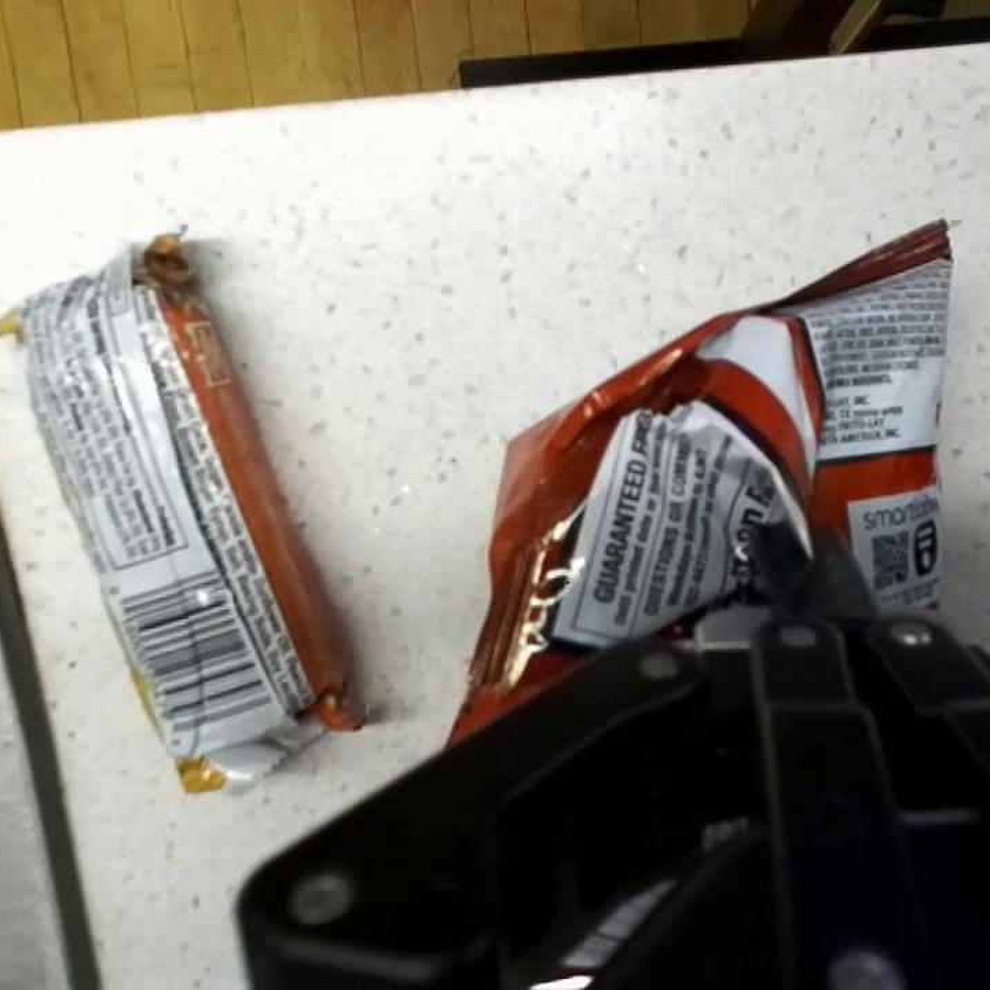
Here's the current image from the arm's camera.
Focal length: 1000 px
Question: Along whichever side is longest, how long is the silver-and-orange snack bar packet? I need it in mm. Use a full sentence.
Answer: The object referred to as the silver-and-orange snack bar packet is roughly 116 mm long.

Question: what depth is the silver-and-orange snack bar packet at
I need it in mm. Use a full sentence.
Answer: Relative to the camera, the silver-and-orange snack bar packet sits at a depth of 210 mm.

